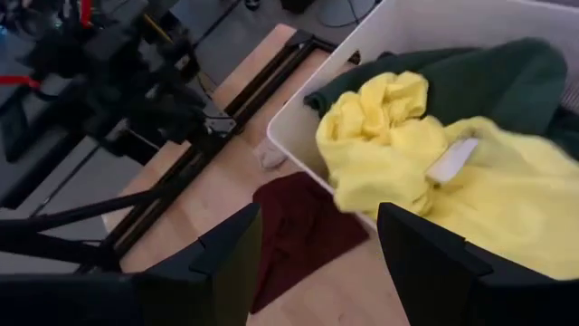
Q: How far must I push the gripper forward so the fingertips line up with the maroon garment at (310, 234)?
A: 34.5cm.
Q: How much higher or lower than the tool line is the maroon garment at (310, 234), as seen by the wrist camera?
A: Down 23.9cm.
